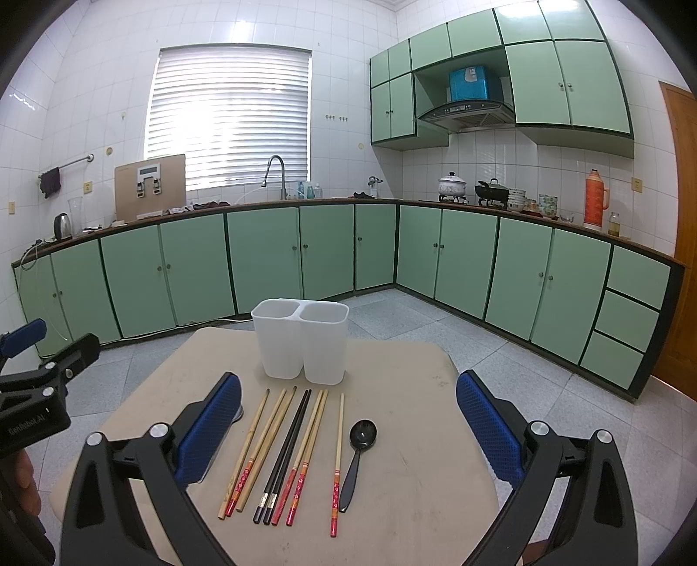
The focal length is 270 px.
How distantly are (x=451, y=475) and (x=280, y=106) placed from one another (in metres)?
2.551

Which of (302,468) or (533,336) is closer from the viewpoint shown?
(302,468)

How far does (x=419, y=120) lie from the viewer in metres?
1.834

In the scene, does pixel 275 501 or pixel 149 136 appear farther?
pixel 149 136

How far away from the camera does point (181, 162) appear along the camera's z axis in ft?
4.487

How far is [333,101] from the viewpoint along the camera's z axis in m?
2.043

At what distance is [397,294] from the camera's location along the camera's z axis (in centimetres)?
222.9

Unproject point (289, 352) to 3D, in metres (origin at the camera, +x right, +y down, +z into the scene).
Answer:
(-0.094, 0.089, 0.416)

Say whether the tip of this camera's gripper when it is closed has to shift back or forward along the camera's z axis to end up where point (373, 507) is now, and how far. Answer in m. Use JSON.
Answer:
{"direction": "forward", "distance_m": 0.092}

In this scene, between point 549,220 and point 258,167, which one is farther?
point 258,167

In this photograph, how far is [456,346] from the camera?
145.3 centimetres

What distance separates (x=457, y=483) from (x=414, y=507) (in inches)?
2.42

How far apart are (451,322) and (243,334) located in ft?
4.947

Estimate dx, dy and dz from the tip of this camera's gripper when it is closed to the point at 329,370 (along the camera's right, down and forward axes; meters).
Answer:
(-0.032, 0.080, 0.287)

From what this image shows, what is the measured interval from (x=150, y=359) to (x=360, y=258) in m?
1.674

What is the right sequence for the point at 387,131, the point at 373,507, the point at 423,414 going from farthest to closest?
1. the point at 387,131
2. the point at 423,414
3. the point at 373,507

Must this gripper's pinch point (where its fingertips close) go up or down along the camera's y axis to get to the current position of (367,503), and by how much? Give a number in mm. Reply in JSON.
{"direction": "down", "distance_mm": 187}

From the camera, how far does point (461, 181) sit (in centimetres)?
182.5

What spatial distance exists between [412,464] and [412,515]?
0.240ft

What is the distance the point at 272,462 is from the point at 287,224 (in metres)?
1.587

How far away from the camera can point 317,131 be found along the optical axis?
2087 mm

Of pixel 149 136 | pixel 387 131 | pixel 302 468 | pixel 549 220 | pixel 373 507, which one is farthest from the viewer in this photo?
pixel 387 131

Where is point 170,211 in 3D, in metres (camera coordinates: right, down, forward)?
(-1.111, -0.537, 1.347)

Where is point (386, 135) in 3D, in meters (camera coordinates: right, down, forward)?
(0.354, -1.517, 2.163)

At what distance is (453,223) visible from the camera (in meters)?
1.684

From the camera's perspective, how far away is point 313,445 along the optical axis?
0.306 meters

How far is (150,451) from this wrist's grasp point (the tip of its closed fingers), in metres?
0.098
